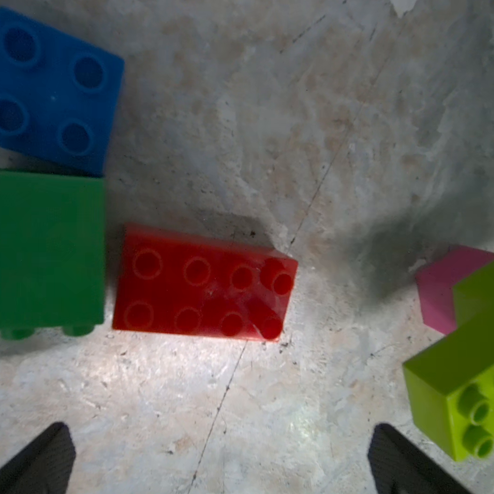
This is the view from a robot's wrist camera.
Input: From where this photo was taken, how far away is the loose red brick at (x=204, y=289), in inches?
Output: 4.3 inches
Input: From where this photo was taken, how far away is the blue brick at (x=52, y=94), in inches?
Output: 3.3 inches
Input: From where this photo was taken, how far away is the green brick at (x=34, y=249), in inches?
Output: 3.2 inches
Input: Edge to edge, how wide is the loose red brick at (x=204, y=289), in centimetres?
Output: 3.2 centimetres
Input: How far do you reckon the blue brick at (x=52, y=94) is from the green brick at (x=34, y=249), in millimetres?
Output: 39 millimetres
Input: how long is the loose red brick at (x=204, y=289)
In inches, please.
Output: 2.4 inches
